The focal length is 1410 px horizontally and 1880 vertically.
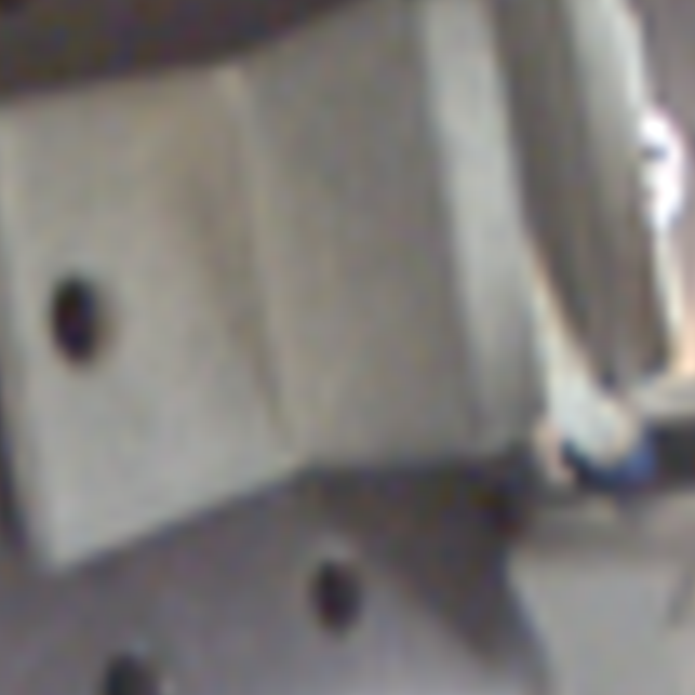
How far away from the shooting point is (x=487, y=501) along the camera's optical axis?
0.511 ft

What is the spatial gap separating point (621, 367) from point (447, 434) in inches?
0.83

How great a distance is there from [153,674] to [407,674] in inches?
1.20

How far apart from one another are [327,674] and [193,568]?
0.02m

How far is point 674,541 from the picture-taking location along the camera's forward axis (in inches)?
5.10

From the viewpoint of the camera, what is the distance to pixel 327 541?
0.459 ft

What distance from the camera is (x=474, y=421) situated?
11.5 centimetres

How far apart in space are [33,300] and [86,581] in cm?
2.0

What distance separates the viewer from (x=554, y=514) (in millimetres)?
147

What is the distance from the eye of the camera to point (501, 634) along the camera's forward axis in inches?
6.10

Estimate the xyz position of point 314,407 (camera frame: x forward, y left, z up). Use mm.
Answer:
(130, 3, -4)

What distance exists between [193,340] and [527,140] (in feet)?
0.11

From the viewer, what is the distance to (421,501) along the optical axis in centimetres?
14.8

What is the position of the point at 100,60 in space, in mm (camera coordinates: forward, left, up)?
(126, 22, 20)

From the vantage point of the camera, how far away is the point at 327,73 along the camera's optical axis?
0.402 feet

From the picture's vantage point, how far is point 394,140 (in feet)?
0.39

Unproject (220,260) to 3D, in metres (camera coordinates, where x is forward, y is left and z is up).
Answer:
(0.130, 0.012, 0.006)

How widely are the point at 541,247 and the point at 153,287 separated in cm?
3.6
